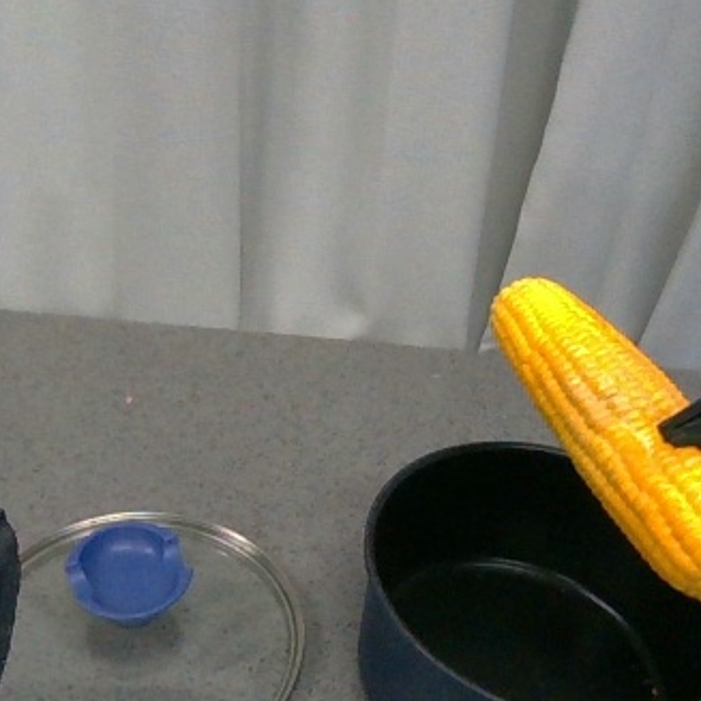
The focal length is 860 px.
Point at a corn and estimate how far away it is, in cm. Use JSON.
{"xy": [682, 502], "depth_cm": 27.6}
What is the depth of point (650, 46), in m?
0.560
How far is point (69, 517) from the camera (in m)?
0.518
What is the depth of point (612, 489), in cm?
29.9
